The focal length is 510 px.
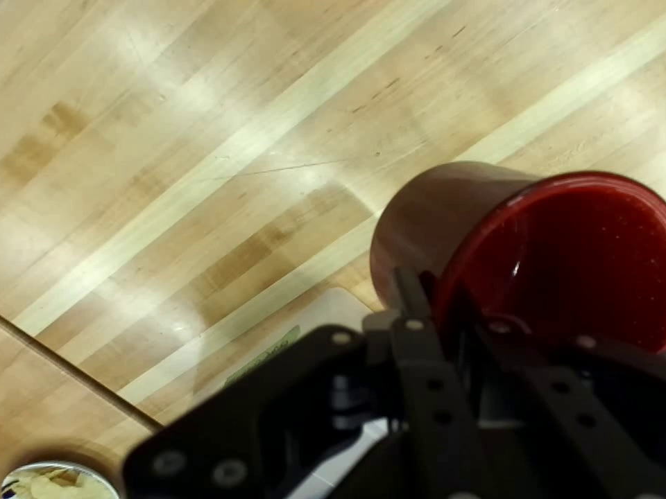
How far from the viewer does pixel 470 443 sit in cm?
7.9

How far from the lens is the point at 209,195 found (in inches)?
17.24

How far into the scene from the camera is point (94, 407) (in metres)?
0.575

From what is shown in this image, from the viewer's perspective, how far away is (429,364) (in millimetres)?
103

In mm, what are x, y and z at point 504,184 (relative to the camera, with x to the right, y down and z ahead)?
(52, -20, 155)

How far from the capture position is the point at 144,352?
1.745ft

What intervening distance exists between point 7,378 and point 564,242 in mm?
574

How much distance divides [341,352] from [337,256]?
36.0cm

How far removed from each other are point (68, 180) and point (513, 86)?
0.371 meters

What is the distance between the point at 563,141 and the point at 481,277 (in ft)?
0.814

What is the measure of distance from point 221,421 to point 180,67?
0.349 metres

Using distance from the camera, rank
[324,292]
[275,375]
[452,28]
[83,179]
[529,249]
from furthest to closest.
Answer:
[324,292], [83,179], [452,28], [529,249], [275,375]

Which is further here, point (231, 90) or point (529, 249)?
point (231, 90)

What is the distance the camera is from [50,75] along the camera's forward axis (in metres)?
0.385

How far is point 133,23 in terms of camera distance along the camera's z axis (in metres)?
0.366

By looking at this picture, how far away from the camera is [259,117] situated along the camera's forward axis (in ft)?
1.323

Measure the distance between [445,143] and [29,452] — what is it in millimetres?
597

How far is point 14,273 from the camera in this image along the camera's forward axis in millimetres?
477

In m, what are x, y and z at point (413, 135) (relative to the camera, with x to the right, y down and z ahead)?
(0.065, -0.093, 0.415)

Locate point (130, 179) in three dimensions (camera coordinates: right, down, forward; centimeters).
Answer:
(-17.1, -5.9, 43.0)

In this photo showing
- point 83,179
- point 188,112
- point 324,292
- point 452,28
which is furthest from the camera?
point 324,292

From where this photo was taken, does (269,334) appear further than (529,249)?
Yes

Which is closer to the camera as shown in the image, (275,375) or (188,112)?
(275,375)
